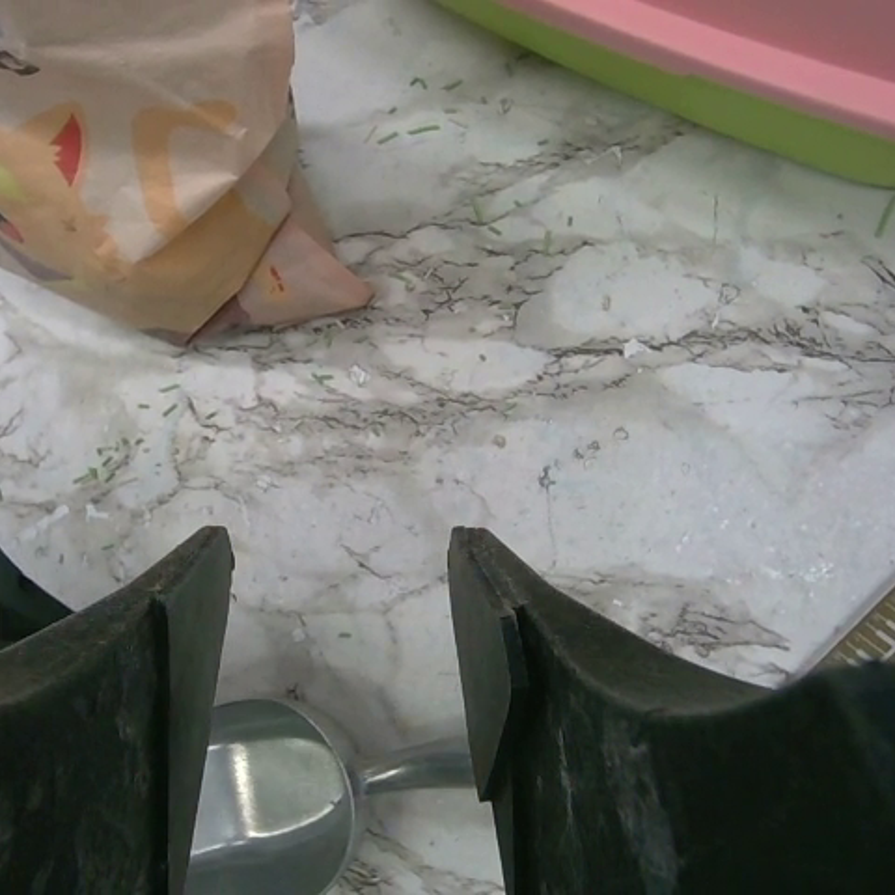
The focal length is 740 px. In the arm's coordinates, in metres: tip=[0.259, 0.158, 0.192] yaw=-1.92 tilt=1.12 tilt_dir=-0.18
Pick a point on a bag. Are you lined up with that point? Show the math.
Bag: at (105, 148)
Spot straight below the gripper: (488, 576)
Error right in the picture ≈ -0.107 m
Error up in the picture ≈ 0.146 m
Picture right, in the arm's axes = (cos(yaw), sin(yaw)) = (cos(-1.92), sin(-1.92)) = (-0.342, -0.940)
Picture up, in the arm's axes = (-sin(yaw), cos(yaw)) = (0.940, -0.342)
Move = error right · picture right + error up · picture up = -0.107 · (-0.342, -0.940) + 0.146 · (0.940, -0.342) = (0.174, 0.051) m
Goal = tip + move = (0.259, 0.158) + (0.174, 0.051) = (0.433, 0.209) m
Distance to move = √(0.174² + 0.051²) = 0.181 m
Lined up (within 0.02 m)? 0.181 ≥ 0.02, so no
